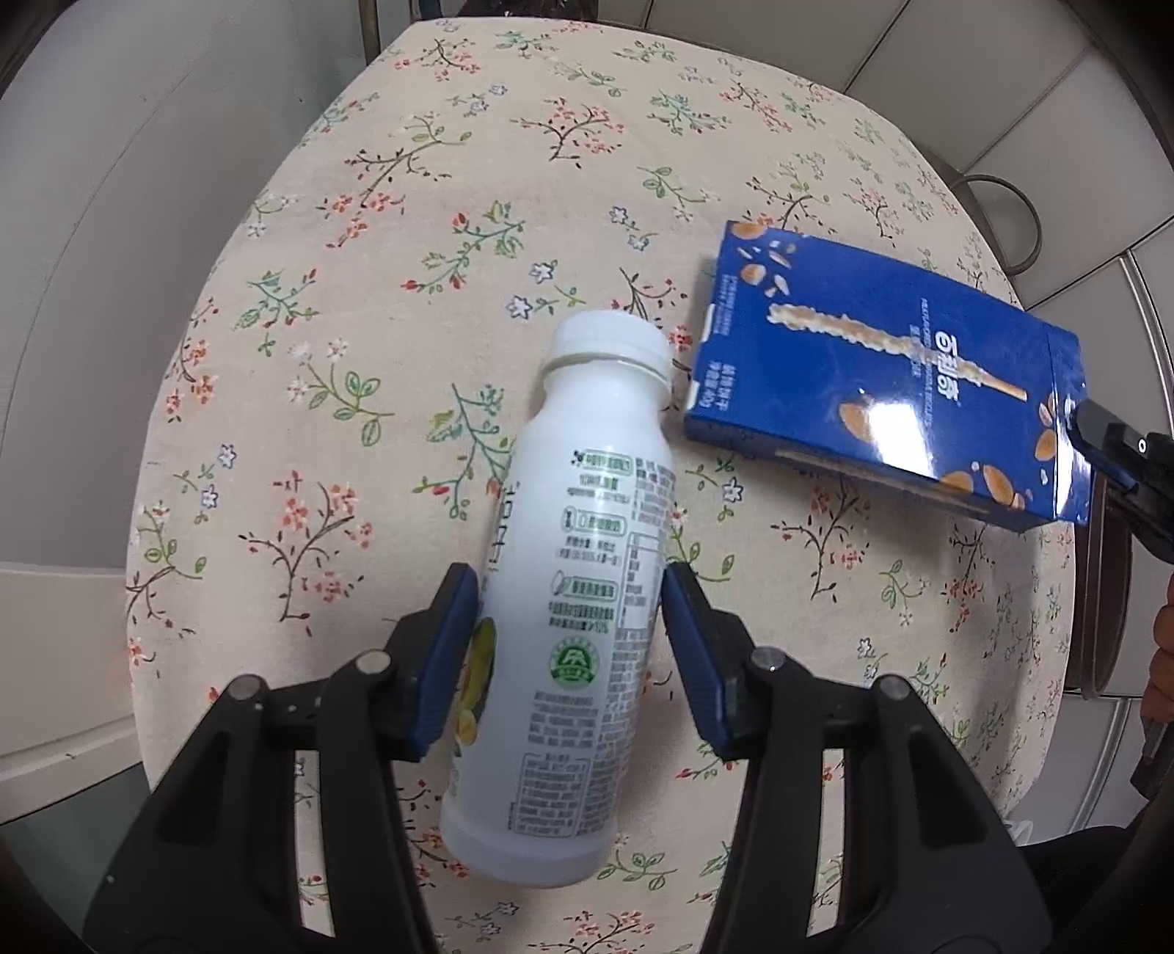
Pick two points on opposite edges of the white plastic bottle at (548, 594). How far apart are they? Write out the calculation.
Actual span ≈ 4.3 cm
Edge pixels: (482, 582), (656, 614)
Apparent span = √((656 - 482)² + (614 - 582)²) = 177 px
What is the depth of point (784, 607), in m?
0.151
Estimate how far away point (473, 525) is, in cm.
14.5
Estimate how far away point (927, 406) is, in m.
0.118
